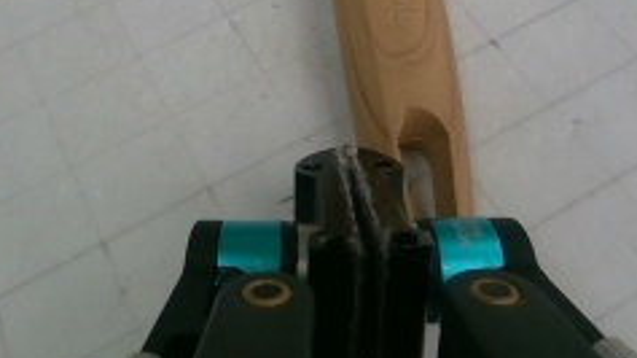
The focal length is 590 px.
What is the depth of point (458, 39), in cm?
13.1
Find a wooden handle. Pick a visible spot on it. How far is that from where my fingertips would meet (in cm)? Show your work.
Where the fingertips would meet: at (329, 210), depth ≈ 11.2 cm
Wooden handle: at (393, 36), depth ≈ 11.3 cm
Forward = object depth - fingertip depth = 11.3 - 11.2 = 0.1 cm
Right of the fingertips ≈ 1.3 cm
Down from the fingertips ≈ -3.3 cm
Distance = √(forward² + right² + down²) = √(0.1² + 1.3² + (-3.3)²) = 3.5 cm
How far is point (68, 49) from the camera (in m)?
0.139
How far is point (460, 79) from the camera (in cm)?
12.7
